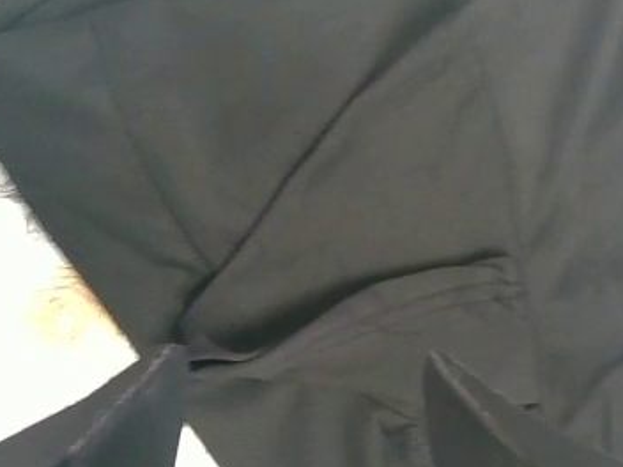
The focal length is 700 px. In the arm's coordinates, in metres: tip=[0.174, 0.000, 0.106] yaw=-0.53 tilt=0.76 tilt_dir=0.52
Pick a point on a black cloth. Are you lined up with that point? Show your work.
Black cloth: at (337, 135)
Going straight down, the gripper lands at: (184, 278)
Offset right in the picture ~ 0.054 m
Offset up in the picture ~ 0.046 m
Picture right, in the arm's axes = (cos(yaw), sin(yaw)) = (cos(-0.53), sin(-0.53)) = (0.863, -0.506)
Picture up, in the arm's axes = (-sin(yaw), cos(yaw)) = (0.506, 0.863)
Move = offset right * picture right + offset up * picture up = 0.054 * (0.863, -0.506) + 0.046 * (0.506, 0.863) = (0.070, 0.012) m
Target = tip + move = (0.174, 0.000) + (0.070, 0.012) = (0.244, 0.012) m
Distance to move = sqrt(0.070**2 + 0.012**2) = 0.071 m
Lined up (within 0.02 m)? 0.071 >= 0.02, so no
